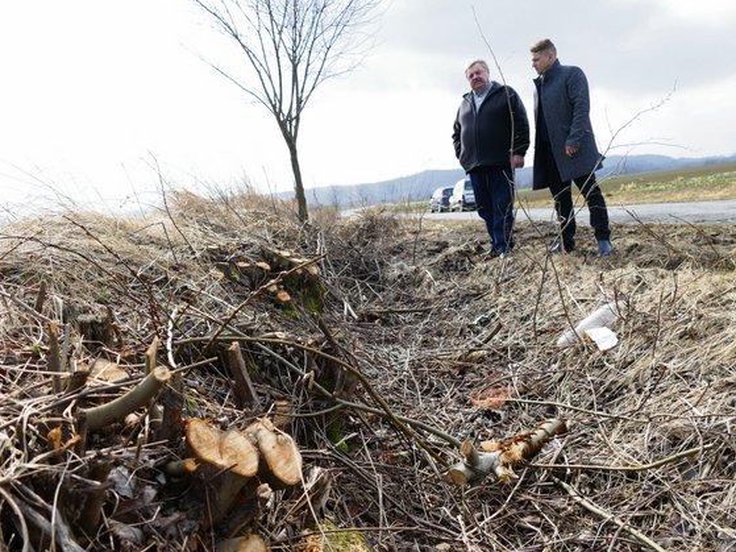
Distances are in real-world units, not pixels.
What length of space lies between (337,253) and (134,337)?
3.52 meters

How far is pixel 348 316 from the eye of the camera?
13.6 feet

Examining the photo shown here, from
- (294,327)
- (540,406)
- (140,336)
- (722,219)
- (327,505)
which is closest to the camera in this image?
(327,505)

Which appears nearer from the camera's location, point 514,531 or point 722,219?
point 514,531

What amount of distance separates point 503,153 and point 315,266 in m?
2.33

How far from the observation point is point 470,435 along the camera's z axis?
244cm

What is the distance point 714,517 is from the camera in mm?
1792

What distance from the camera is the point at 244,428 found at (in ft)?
4.83

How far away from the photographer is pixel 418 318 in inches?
170

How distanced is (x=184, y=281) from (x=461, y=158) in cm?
341

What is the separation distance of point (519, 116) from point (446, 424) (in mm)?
3666

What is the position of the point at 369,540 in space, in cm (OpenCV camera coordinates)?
(0, 87, 167)

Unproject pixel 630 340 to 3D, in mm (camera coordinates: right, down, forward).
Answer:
(1451, 358, 2860)

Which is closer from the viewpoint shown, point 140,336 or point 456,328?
point 140,336

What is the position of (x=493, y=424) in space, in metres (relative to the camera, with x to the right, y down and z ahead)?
(0.62, 0.74, 2.53)

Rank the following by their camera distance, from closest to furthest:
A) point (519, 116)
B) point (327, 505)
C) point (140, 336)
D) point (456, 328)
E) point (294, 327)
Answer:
point (327, 505), point (140, 336), point (294, 327), point (456, 328), point (519, 116)

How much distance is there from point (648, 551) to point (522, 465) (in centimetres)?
49

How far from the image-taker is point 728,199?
1153 cm

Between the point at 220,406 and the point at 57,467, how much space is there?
82 cm

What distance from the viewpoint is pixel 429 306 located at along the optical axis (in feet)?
14.8

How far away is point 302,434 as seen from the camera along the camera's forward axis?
2.06m

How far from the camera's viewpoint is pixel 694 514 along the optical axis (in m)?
1.82
